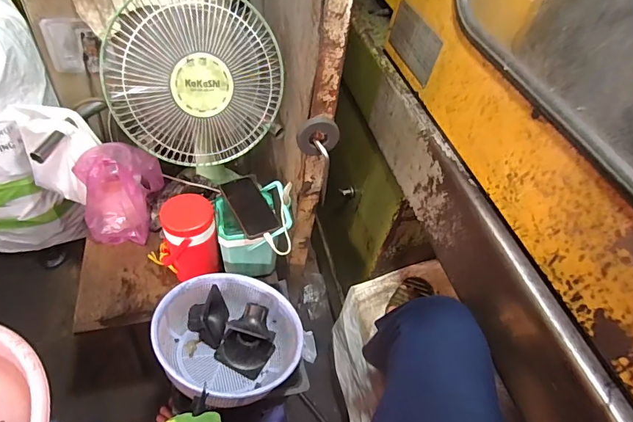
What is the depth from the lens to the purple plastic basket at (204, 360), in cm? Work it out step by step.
Edge pixels: (150, 340), (304, 340)
Real size across the view ≈ 28.4 cm
Size in the image = 304 - 150 = 154 px
Focal length ≈ 410 px
Distance from the camera = focal length × real size / size in the image = 410 × 28.4 / 154 = 75.6 cm
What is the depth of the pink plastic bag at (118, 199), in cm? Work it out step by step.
Edge pixels: (118, 142), (117, 244)
Real size across the view ≈ 23.6 cm
Size in the image = √((118 - 117)² + (244 - 142)²) = 102 px
Distance from the camera = focal length × real size / size in the image = 410 × 23.6 / 102 = 94.9 cm
